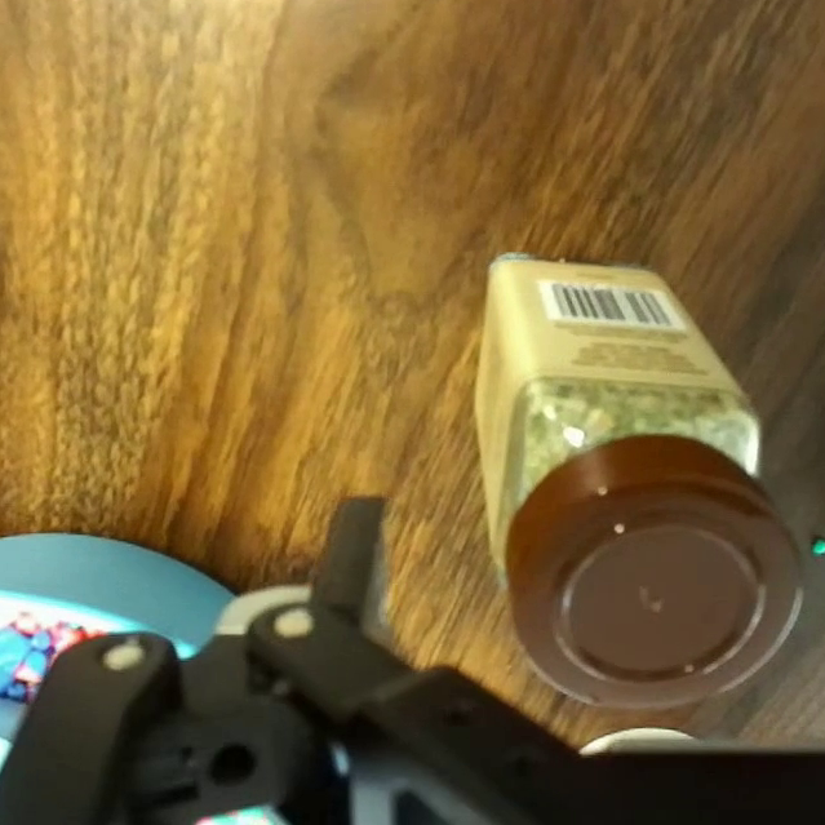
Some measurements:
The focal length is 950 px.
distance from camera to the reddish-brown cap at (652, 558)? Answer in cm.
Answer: 13.9 cm
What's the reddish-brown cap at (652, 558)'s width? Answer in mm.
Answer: 43 mm
